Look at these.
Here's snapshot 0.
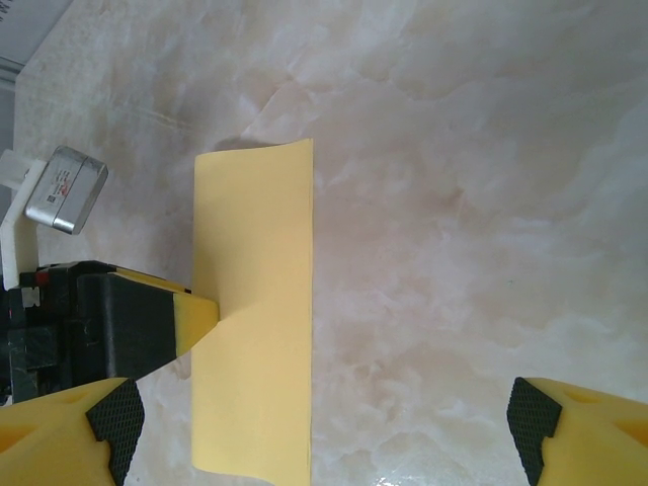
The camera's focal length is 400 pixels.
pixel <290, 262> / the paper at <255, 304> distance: 39 millimeters
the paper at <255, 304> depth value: 247 millimeters
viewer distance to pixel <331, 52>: 218 millimeters
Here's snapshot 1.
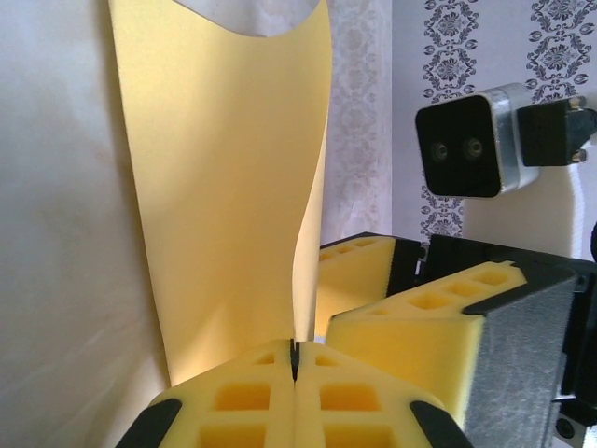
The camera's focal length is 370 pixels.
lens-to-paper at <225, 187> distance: 111 millimeters
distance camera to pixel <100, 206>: 77 millimeters
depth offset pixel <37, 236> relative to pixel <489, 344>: -26 millimeters
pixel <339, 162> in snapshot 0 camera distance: 210 millimeters
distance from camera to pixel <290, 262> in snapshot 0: 229 millimeters
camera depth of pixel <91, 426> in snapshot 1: 76 millimeters
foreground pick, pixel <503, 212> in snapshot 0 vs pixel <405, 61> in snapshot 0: pixel <503, 212> in snapshot 0
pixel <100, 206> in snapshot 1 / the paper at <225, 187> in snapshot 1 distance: 40 millimeters
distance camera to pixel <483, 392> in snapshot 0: 157 millimeters
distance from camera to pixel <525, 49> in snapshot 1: 488 millimeters
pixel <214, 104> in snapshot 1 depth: 106 millimeters
